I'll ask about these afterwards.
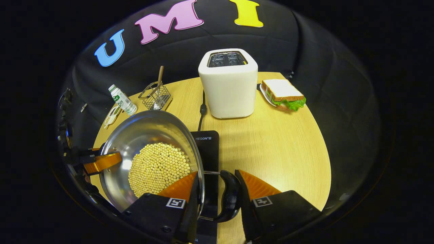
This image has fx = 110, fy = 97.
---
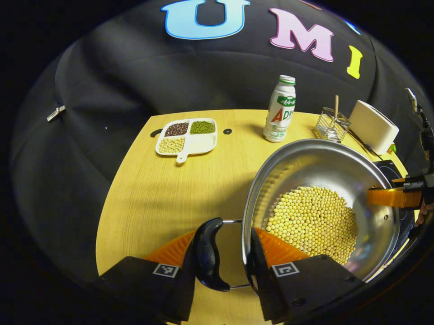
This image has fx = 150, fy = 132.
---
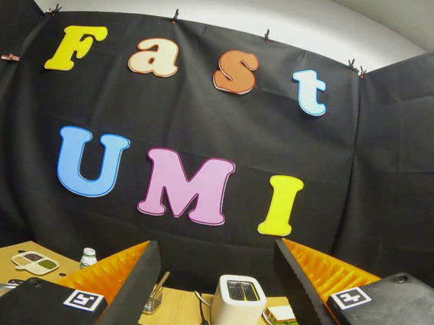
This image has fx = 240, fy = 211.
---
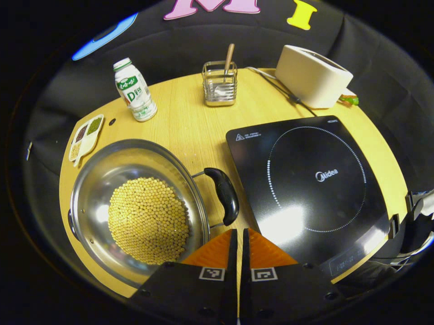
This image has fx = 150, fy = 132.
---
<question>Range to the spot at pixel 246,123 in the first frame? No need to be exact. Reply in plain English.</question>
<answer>28 centimeters, roughly.</answer>
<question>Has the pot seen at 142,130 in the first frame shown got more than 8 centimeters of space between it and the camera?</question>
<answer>yes</answer>
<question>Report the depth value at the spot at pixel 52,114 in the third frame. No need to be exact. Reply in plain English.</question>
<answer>The spot at pixel 52,114 in the third frame sits about 86 centimeters away.</answer>
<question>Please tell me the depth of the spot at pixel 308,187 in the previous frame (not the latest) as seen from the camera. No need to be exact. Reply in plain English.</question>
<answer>Depth: 104 centimeters.</answer>
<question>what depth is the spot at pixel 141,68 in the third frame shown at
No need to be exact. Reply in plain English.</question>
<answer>I'd say 101 centimeters.</answer>
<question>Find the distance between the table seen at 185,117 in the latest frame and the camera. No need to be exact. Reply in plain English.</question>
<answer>I'd estimate 33 centimeters.</answer>
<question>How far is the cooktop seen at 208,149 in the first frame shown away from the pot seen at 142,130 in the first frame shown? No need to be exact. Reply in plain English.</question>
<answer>About 15 centimeters apart.</answer>
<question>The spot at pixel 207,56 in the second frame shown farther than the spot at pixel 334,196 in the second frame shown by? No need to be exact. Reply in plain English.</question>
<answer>The gap is 19 centimeters.</answer>
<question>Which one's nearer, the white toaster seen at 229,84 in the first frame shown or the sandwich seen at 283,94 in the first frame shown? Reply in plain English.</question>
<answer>The white toaster is the nearer one.</answer>
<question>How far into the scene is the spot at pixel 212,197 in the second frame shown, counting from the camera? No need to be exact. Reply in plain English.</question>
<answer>About 27 centimeters.</answer>
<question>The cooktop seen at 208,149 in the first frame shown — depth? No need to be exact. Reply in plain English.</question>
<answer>It's about 21 centimeters away.</answer>
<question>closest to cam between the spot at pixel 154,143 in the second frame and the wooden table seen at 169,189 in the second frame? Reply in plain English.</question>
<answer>The wooden table seen at 169,189 in the second frame is nearer the lens.</answer>
